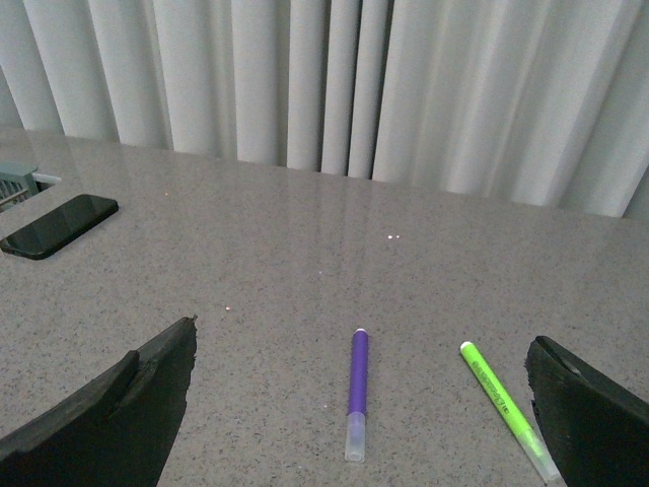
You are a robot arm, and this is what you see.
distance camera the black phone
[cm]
55.1

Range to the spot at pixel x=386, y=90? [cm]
63.0

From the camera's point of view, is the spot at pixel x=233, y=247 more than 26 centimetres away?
yes

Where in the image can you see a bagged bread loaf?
bagged bread loaf not found

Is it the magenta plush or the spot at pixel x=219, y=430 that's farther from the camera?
not in view

